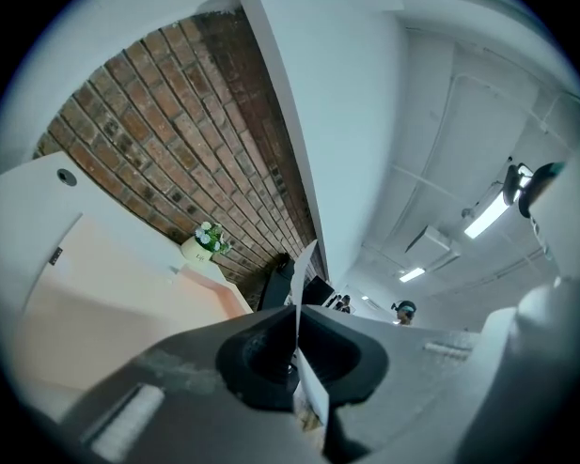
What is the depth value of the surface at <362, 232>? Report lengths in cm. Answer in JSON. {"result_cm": 253.9}
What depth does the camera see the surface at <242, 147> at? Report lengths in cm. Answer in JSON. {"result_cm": 51.3}
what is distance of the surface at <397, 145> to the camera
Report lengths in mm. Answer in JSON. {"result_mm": 1426}
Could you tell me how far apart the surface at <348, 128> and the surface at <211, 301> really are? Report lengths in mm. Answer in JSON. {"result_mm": 1029}
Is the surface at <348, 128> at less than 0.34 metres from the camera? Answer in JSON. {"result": false}
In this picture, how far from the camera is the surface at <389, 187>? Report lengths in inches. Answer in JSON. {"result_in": 79.2}
